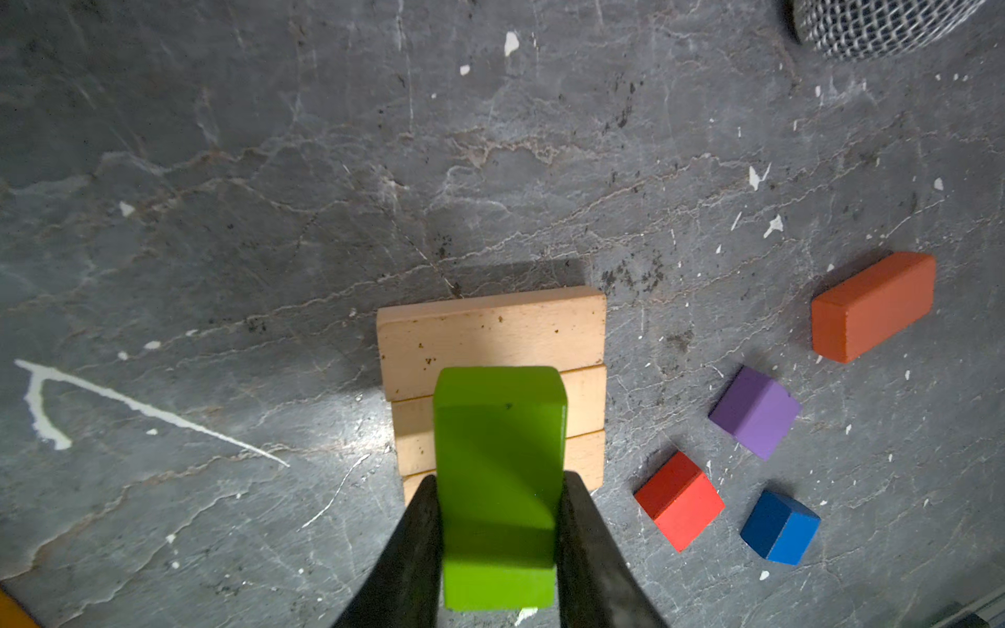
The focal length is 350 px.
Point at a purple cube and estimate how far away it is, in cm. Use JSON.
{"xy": [755, 413], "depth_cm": 15.5}
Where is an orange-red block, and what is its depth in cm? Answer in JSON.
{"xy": [870, 306], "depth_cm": 16.3}
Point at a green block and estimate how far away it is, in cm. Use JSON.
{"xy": [497, 406], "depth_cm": 7.6}
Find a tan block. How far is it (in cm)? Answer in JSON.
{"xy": [542, 328], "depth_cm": 11.5}
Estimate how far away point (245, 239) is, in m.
0.098
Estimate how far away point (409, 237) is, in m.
0.111
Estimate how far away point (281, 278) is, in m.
0.103
